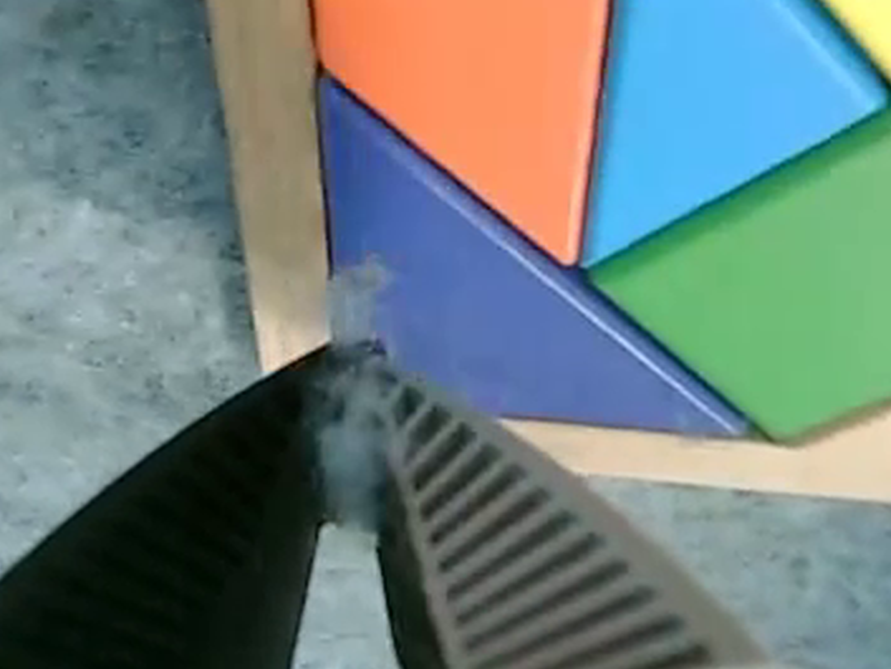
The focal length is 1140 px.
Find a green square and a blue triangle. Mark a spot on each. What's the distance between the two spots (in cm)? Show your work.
Green square: pixel (859, 273), depth: about 11.5 cm
Blue triangle: pixel (730, 71), depth: about 10.1 cm
Gap in the image plane: about 2.5 cm
Depth gap = 11.5 - 10.1 = 1.4 cm
Distance = sqrt(gap in the image plane^2 + depth gap^2) = sqrt(2.5^2 + 1.4^2) = 2.9 cm
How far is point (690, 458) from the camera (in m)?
0.140
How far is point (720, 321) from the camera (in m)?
0.122
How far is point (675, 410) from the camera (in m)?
0.135
